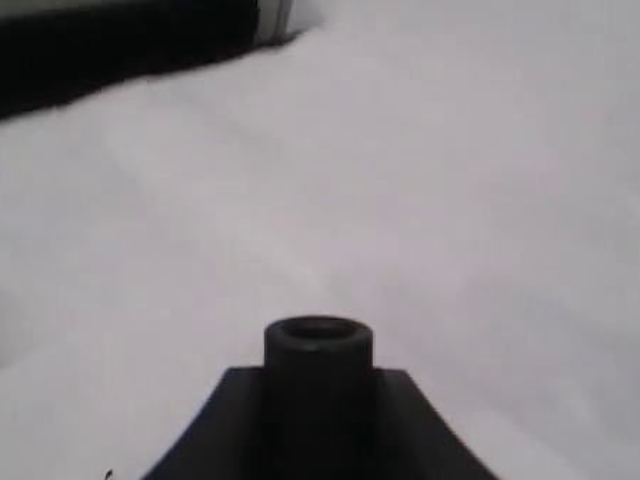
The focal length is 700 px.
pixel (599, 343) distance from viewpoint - 20 inches
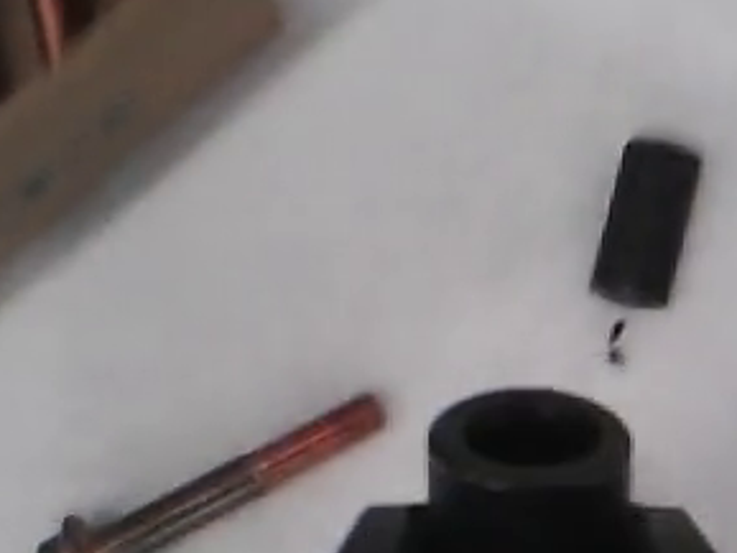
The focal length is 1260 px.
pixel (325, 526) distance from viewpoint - 12 inches
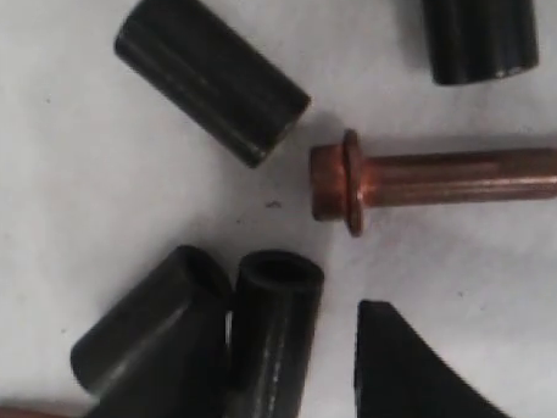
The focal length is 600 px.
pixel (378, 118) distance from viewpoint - 5 inches
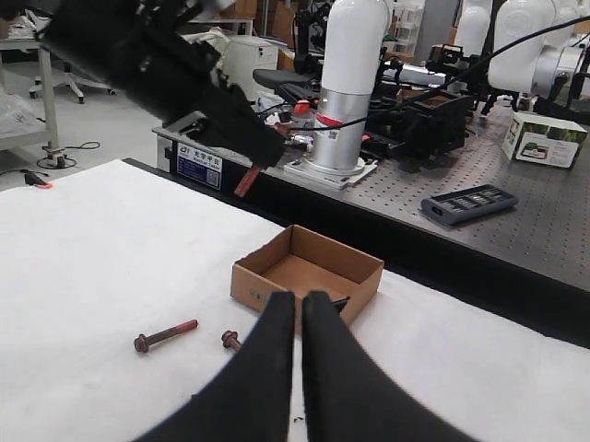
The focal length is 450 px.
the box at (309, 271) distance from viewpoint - 26 inches
